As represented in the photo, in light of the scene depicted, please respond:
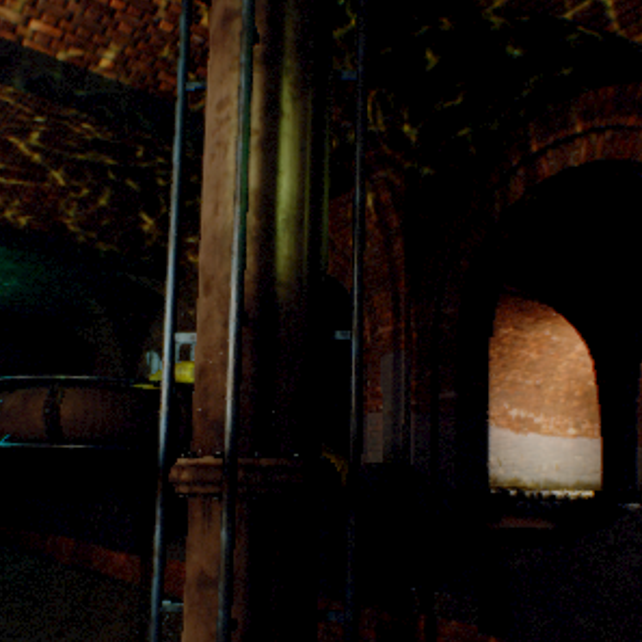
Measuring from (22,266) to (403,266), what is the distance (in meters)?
8.80

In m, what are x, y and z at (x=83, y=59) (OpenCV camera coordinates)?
(-2.34, -2.46, 7.19)

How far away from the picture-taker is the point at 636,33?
6467 millimetres

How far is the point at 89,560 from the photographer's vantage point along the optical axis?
12.0 metres

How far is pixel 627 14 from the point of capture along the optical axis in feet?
21.0

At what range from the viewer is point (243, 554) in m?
4.64

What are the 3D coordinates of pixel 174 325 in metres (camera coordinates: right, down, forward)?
(-1.21, 0.08, 5.65)

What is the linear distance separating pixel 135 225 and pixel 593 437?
1502 centimetres

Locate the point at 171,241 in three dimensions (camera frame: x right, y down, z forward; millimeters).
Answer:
(-1238, -598, 5818)

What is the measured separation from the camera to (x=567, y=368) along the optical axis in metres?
19.2

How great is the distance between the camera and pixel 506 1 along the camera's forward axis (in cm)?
670

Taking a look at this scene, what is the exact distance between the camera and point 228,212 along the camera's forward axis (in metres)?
5.33

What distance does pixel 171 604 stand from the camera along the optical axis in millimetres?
5080

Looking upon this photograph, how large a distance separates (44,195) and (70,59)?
4.08 metres

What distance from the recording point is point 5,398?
11.1m

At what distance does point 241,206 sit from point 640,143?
465 centimetres

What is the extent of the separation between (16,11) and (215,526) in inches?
196
